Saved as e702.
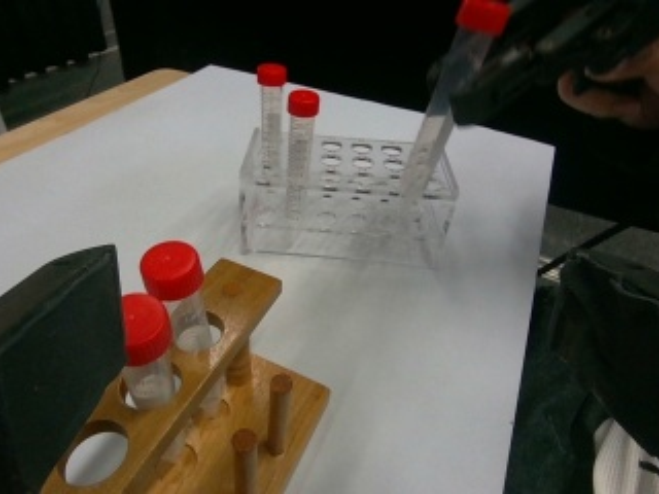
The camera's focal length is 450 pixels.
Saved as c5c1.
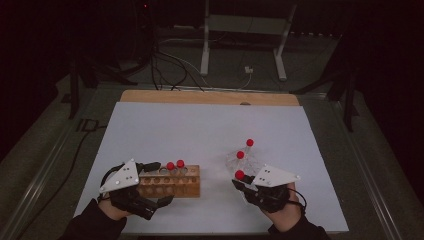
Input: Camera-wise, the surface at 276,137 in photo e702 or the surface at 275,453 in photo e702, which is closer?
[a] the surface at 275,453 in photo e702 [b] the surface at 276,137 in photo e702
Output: [a] the surface at 275,453 in photo e702
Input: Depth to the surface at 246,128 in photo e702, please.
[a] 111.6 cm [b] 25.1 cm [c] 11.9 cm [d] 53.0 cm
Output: [d] 53.0 cm
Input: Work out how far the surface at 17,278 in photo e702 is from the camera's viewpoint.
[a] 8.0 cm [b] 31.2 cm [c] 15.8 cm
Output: [b] 31.2 cm
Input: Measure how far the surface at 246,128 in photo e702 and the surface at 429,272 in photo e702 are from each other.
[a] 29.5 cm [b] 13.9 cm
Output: [a] 29.5 cm
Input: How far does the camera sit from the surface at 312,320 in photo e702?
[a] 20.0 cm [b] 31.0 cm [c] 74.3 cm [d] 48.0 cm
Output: [b] 31.0 cm
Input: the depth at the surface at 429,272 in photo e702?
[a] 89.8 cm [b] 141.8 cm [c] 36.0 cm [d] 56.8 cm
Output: [c] 36.0 cm
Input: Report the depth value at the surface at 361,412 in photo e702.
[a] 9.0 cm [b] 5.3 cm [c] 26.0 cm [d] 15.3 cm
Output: [c] 26.0 cm
